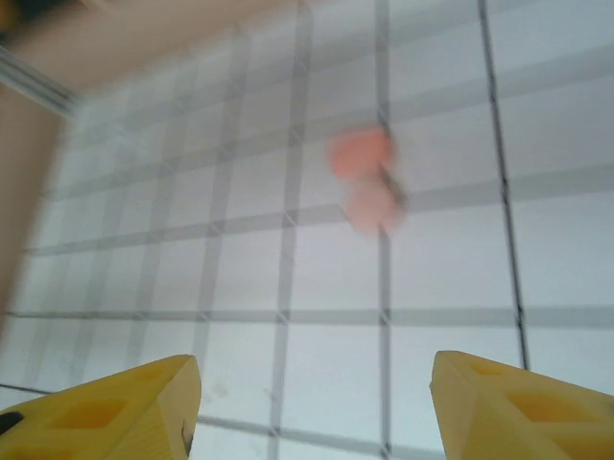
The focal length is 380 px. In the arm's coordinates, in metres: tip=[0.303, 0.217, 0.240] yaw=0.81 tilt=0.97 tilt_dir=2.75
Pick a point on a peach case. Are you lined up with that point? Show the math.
Peach case: pixel (374, 206)
Going straight down, the gripper lands at: (459, 387)
Error right in the image ≈ -0.048 m
Error up in the image ≈ 0.158 m
Image right, in the arm's axes = (cos(yaw), sin(yaw)) = (cos(0.81), sin(0.81)) = (0.689, 0.724)
Image up, in the arm's axes = (-sin(yaw), cos(yaw)) = (-0.724, 0.689)
Move = error right × image right + error up × image up = -0.048 × (0.689, 0.724) + 0.158 × (-0.724, 0.689) = (-0.147, 0.074) m
New position = tip + move = (0.303, 0.217) + (-0.147, 0.074) = (0.156, 0.291) m
Distance to move = √((-0.147)² + 0.074²) = 0.165 m
Lined up (within 0.02 m)? 0.165 ≥ 0.02, so no
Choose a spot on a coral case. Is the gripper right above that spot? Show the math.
Coral case: pixel (360, 153)
Going straight down, the gripper lands at: (459, 387)
Error right in the image ≈ -0.051 m
Error up in the image ≈ 0.206 m
Image right, in the arm's axes = (cos(yaw), sin(yaw)) = (cos(0.81), sin(0.81)) = (0.689, 0.724)
Image up, in the arm's axes = (-sin(yaw), cos(yaw)) = (-0.724, 0.689)
Move = error right × image right + error up × image up = -0.051 × (0.689, 0.724) + 0.206 × (-0.724, 0.689) = (-0.184, 0.105) m
New position = tip + move = (0.303, 0.217) + (-0.184, 0.105) = (0.119, 0.322) m
Distance to move = √((-0.184)² + 0.105²) = 0.212 m
Lined up (within 0.02 m)? 0.212 ≥ 0.02, so no
